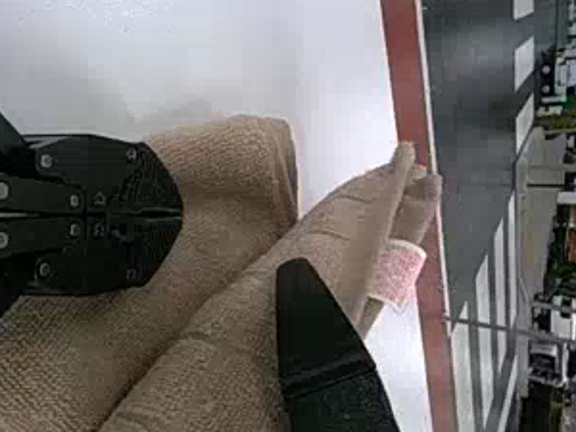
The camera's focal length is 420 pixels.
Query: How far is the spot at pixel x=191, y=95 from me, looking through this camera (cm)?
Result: The spot at pixel x=191, y=95 sits about 26.9 cm away.
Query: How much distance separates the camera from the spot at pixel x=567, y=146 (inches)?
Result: The depth is 268.7 in.
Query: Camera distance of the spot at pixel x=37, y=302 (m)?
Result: Close to 0.182 m.
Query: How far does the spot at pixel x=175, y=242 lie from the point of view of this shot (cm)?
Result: Around 23.1 cm.
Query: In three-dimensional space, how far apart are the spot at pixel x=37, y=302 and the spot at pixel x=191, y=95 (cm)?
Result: I get 15.1 cm.
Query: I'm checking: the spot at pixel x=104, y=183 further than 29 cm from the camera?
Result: No.
